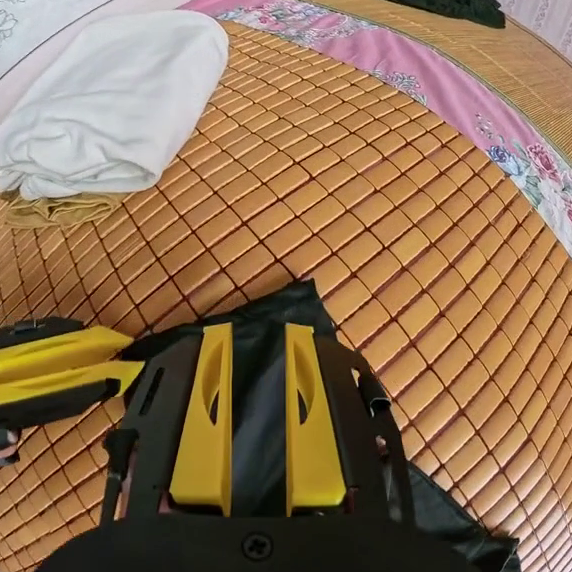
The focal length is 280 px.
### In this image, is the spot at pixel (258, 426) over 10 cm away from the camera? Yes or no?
Yes.

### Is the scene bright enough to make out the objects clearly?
Yes, the scene is evenly lit and the main objects are easy to see.

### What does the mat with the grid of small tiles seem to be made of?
Bamboo or wood pieces

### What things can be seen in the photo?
A black and yellow gripper, a tan tiled mat, folded white fabric, a tan fabric under it, black material and pink floral fabric are in view.

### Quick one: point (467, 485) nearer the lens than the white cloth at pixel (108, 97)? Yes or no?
Yes.

